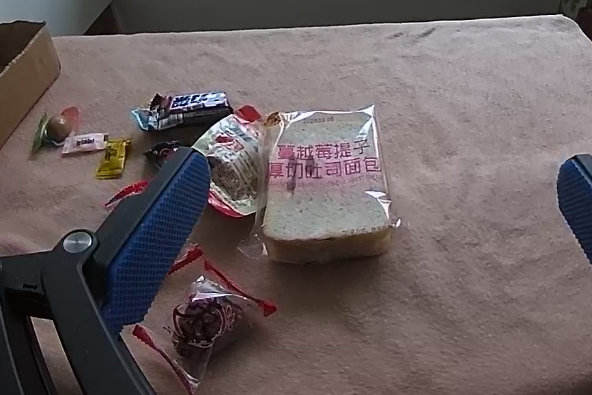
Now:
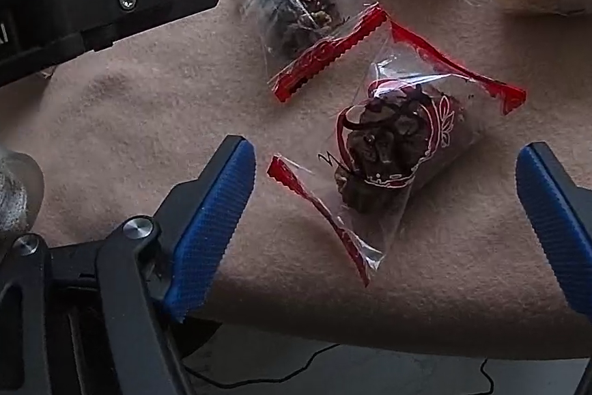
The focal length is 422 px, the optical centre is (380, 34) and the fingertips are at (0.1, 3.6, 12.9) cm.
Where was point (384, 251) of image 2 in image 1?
[200, 380]
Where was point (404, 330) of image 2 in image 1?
out of view
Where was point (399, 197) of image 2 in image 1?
[206, 353]
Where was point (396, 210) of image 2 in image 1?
[205, 360]
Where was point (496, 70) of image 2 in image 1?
[264, 292]
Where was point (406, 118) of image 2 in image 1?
[208, 314]
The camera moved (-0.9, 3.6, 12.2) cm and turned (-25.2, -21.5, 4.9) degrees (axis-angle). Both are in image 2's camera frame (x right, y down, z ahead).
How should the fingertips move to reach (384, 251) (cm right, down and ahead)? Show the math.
In image 1: (200, 380)
Lens distortion: too large to triangulate
Depth ~ 11.5 cm
Right of the camera ~ 0.1 cm
Down from the camera ~ 6.5 cm
From the fingertips = (right, down, depth) - fingertips = (0.1, 6.5, 11.5) - (0.1, 3.6, 12.9) = (0.0, 2.9, -1.4) cm
Between the fingers? no
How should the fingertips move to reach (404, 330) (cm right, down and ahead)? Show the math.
In image 1: out of view, so can't triangulate
Depth ~ 11.1 cm
Right of the camera ~ 0.8 cm
Down from the camera ~ 9.5 cm
From the fingertips = (right, down, depth) - fingertips = (0.8, 9.5, 11.1) - (0.1, 3.6, 12.9) = (0.7, 5.9, -1.8) cm
Between the fingers? no
